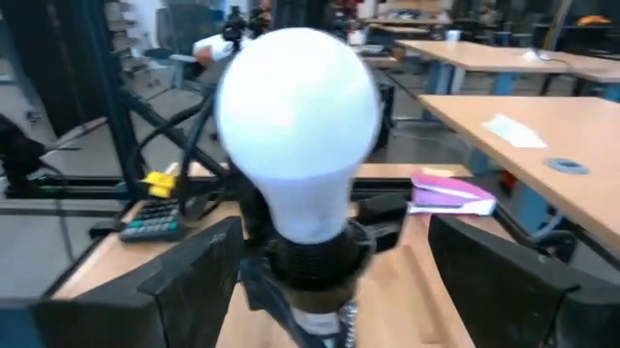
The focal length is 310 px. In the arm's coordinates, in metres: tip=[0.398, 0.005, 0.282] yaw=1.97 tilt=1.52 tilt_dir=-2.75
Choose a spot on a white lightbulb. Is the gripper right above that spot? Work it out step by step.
White lightbulb: pixel (296, 126)
Where the gripper would land: below the image
Gap right in the image ≈ -0.015 m
Gap up in the image ≈ 0.021 m
Image right, in the arm's axes = (cos(yaw), sin(yaw)) = (cos(1.97), sin(1.97)) = (-0.389, 0.921)
Image up, in the arm's axes = (-sin(yaw), cos(yaw)) = (-0.921, -0.389)
Move = gap right · image right + gap up · image up = -0.015 · (-0.389, 0.921) + 0.021 · (-0.921, -0.389) = (-0.014, -0.022) m
Target = tip + move = (0.398, 0.005) + (-0.014, -0.022) = (0.384, -0.017) m
Length of the move = √((-0.014)² + (-0.022)²) = 0.026 m
Lined up (within 0.02 m)? 0.026 ≥ 0.02, so no
